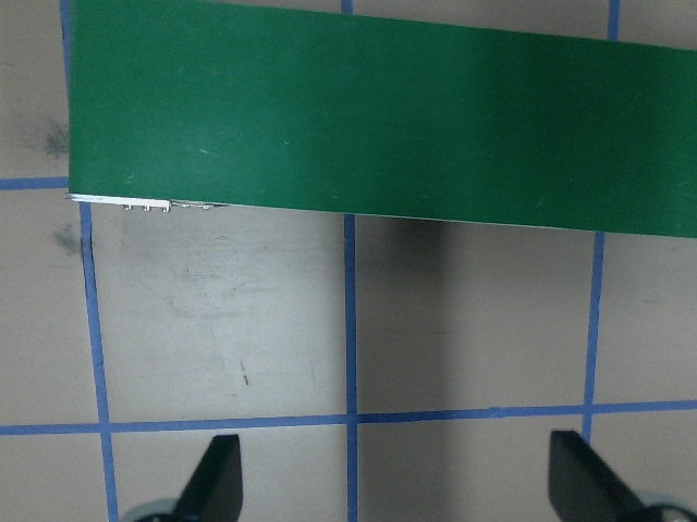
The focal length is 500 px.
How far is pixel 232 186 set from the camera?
1.283ft

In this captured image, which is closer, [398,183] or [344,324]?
[398,183]

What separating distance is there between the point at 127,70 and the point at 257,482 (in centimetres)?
39.7

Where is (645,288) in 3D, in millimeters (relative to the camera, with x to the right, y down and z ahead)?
(290, 29, 500)

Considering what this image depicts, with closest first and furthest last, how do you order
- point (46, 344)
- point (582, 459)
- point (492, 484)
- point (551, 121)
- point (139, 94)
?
point (582, 459) < point (139, 94) < point (551, 121) < point (46, 344) < point (492, 484)

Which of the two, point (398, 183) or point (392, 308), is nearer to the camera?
point (398, 183)

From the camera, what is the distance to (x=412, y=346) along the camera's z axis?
0.496 meters

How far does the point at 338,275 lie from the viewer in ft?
1.580

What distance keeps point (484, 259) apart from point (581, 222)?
3.94 inches

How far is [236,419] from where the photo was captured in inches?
19.60

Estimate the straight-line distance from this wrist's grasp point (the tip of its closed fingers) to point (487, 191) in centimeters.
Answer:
28.7

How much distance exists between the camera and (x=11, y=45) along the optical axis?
0.437 m

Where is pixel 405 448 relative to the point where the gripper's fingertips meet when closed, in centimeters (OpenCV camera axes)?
(4.1, 13.3, 35.1)

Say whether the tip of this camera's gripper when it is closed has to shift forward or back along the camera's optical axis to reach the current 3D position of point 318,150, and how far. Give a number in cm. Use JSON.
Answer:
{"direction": "forward", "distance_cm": 23.4}

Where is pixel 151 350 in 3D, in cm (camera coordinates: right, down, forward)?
(-19.3, 8.7, 48.3)

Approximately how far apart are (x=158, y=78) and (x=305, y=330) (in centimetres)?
25.3

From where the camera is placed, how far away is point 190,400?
0.492 m

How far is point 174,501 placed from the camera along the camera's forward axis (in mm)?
507

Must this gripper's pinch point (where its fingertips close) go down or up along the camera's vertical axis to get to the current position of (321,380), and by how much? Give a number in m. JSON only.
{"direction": "down", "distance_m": 0.060}

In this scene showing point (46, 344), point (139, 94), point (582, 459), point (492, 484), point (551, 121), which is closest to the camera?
point (582, 459)

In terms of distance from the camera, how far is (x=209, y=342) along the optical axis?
0.485 meters

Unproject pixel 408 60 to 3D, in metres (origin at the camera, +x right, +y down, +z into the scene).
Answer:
(0.044, -0.157, 0.394)

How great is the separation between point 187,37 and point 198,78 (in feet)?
0.102

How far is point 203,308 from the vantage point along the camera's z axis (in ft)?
1.573

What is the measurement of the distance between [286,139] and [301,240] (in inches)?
4.42

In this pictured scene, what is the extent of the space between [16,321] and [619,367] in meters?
0.590

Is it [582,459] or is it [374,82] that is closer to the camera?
[582,459]
